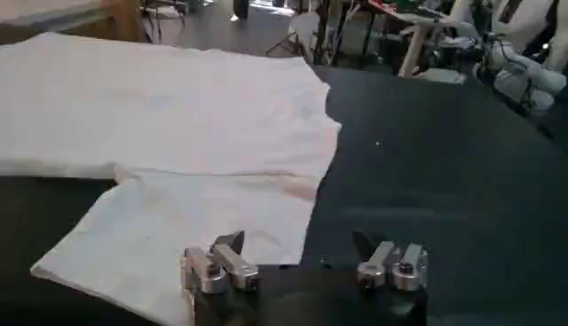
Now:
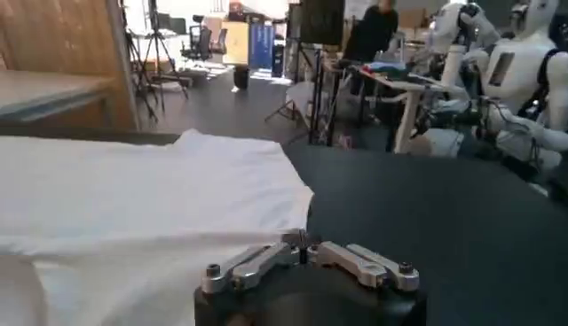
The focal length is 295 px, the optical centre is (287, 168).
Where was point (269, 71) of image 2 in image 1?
[270, 0]
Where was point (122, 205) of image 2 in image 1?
[174, 99]
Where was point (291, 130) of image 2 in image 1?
hidden
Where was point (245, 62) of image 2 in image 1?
out of view
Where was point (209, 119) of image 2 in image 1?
[209, 48]
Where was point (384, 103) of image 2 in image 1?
[389, 40]
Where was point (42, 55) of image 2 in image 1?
out of view
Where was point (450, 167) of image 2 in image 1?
[444, 89]
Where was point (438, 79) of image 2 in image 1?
[448, 13]
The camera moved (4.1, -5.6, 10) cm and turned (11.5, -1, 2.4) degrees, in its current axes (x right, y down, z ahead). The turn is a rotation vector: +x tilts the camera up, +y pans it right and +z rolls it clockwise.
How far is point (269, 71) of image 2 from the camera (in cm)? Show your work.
In image 1: (270, 0)
Lens distortion: small
Corrected for the turn = (270, 0) rotated by (-11.5, 1, -2.4) degrees = (271, 72)
Shift in x = 271 - 269 = 2 px, too small to triangulate
Estimated depth ≈ 676.8 cm
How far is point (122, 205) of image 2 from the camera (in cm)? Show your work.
In image 1: (174, 99)
Lens distortion: small
Corrected for the turn = (174, 99) rotated by (-11.5, 1, -2.4) degrees = (181, 164)
Shift in x = 181 - 122 = 59 px
Pixels from centre = 181 - 287 = -106 px
Depth = (focal length × move right - pixels from centre × move ahead) / shift = (295 × 4.1 - (-106) × 10) / 59 = (1209.5 - (-1060)) / 59 = 2269.5 / 59 = 38.5 cm
